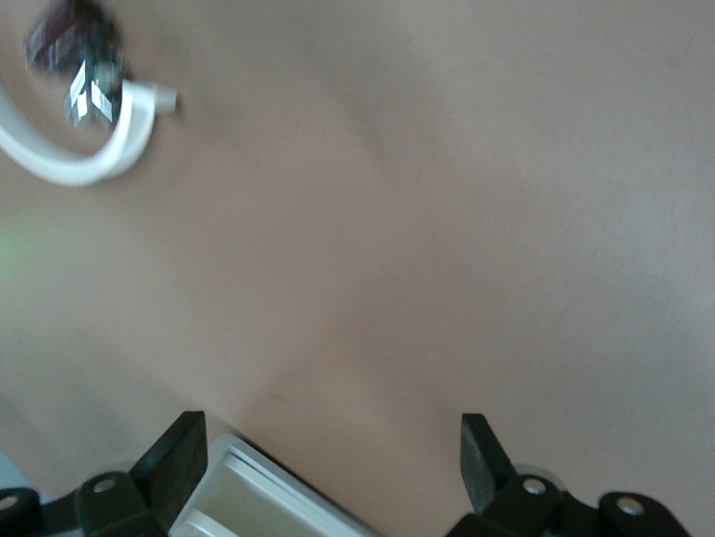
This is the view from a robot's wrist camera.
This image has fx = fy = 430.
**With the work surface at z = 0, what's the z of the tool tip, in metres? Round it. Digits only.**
0.17

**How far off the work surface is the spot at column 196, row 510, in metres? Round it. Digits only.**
0.09

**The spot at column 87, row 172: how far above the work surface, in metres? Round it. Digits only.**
0.02

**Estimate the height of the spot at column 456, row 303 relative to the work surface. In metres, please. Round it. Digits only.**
0.00

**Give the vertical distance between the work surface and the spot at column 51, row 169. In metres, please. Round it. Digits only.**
0.02

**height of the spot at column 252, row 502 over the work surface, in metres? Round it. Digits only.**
0.03

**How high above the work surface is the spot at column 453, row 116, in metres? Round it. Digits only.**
0.00

